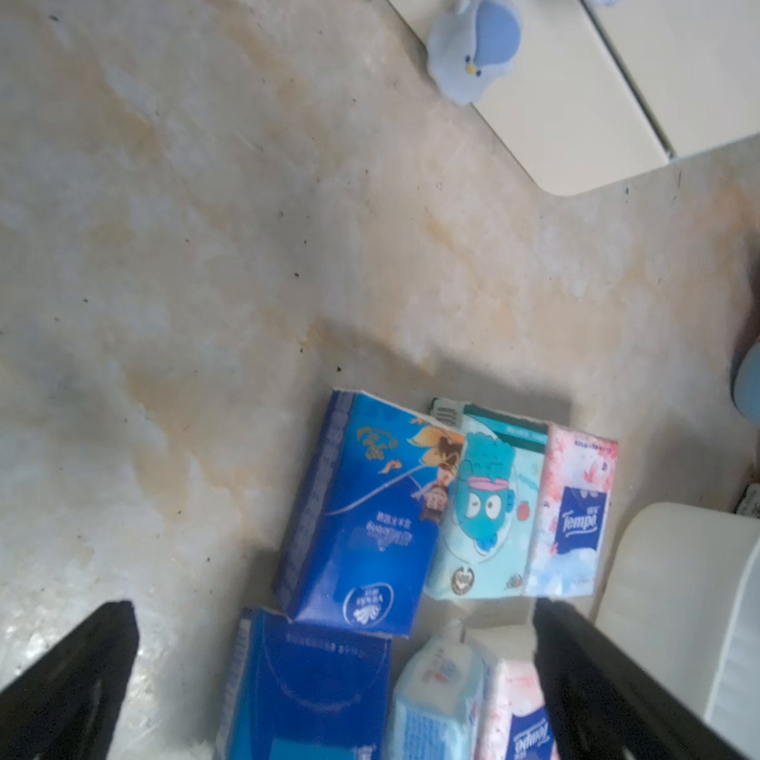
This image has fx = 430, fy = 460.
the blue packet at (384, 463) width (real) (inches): 2.1
